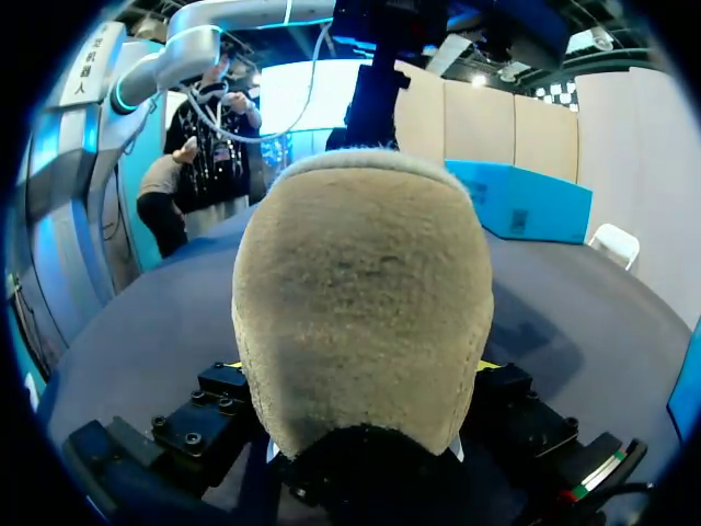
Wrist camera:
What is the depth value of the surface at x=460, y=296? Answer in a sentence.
I'd estimate 0.2 feet.
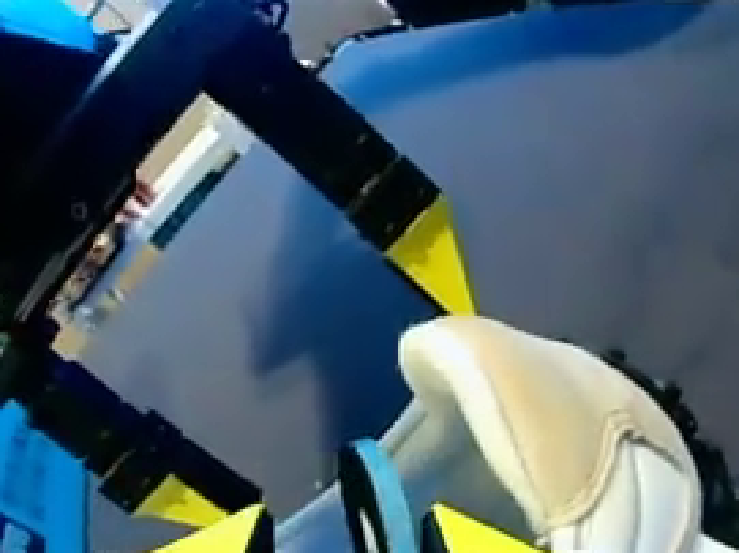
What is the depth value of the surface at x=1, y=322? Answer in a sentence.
I'd estimate 0.5 feet.
